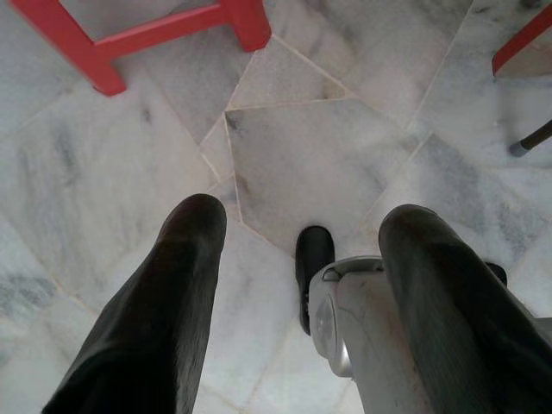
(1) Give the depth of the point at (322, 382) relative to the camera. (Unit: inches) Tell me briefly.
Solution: The camera sees the point at (322, 382) at a depth of 25.3 in.
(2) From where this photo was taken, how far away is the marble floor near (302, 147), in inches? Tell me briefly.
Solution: Looking through the camera, the marble floor near (302, 147) is about 25.5 in away.
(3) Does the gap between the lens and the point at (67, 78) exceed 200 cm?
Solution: no
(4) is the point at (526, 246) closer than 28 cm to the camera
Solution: no
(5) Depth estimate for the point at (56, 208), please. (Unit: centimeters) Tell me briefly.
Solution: The z-distance from the camera to the point at (56, 208) is 66.3 cm.
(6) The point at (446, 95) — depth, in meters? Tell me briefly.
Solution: Relative to the camera, the point at (446, 95) sits at a depth of 0.641 m.
